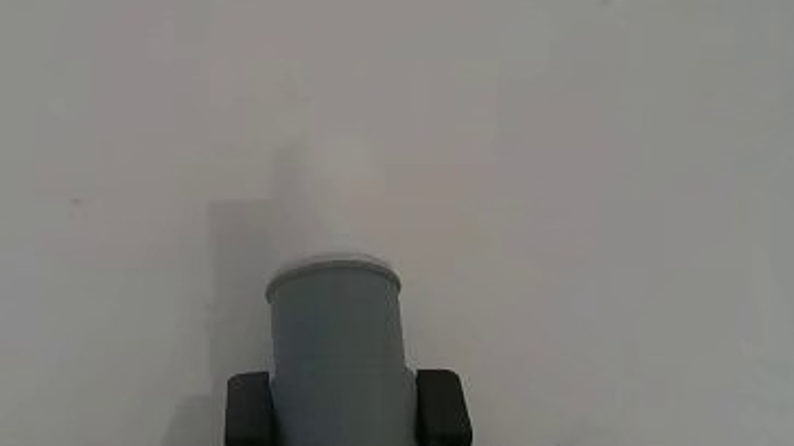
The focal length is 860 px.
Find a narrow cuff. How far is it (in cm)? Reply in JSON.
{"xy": [337, 355], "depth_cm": 15.3}
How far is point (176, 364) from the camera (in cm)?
17.1
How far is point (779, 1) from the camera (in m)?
0.23
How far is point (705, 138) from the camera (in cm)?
20.3
